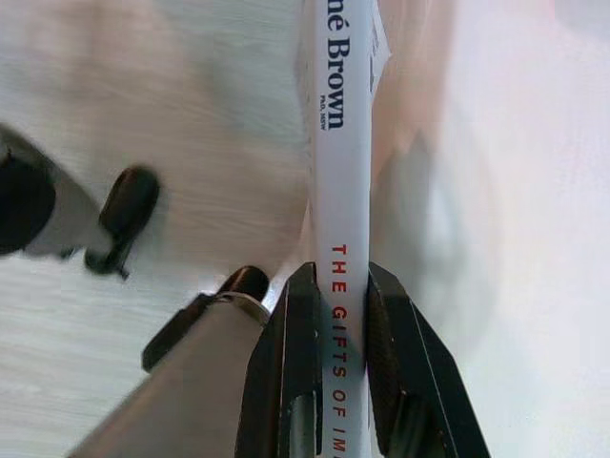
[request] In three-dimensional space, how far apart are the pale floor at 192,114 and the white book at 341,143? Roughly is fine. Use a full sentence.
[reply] Going straight from the pale floor at 192,114 to the white book at 341,143 covers 62 cm.
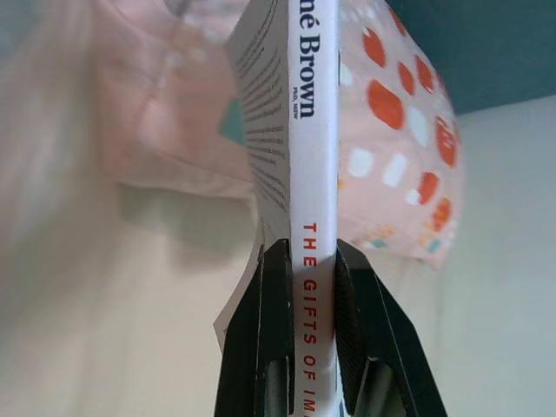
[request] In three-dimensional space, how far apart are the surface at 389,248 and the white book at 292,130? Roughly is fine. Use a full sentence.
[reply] Going straight from the surface at 389,248 to the white book at 292,130 covers 47 cm.
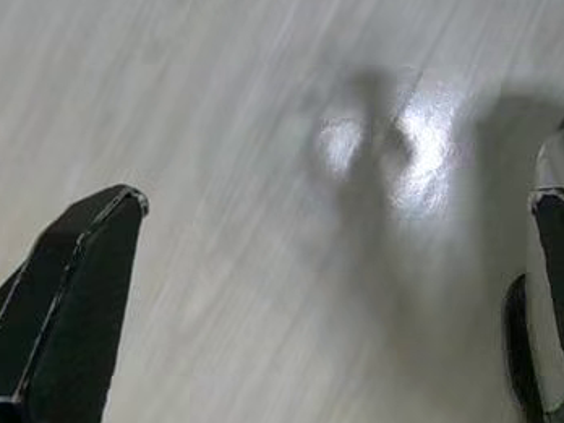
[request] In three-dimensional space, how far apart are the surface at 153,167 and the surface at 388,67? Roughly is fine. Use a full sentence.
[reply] Going straight from the surface at 153,167 to the surface at 388,67 covers 21 cm.
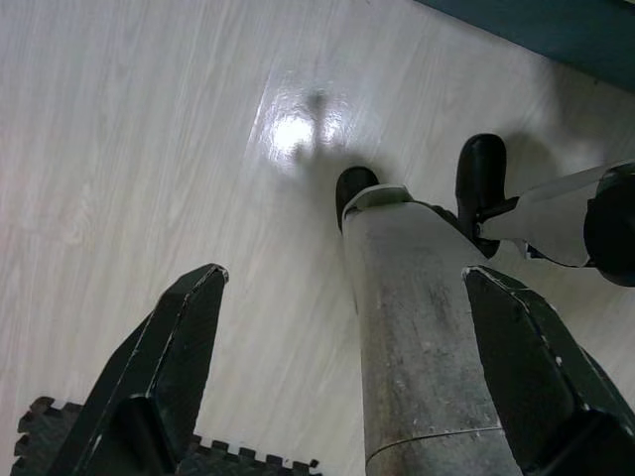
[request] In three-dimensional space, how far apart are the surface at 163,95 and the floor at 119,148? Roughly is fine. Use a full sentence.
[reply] Going straight from the surface at 163,95 to the floor at 119,148 covers 10 cm.
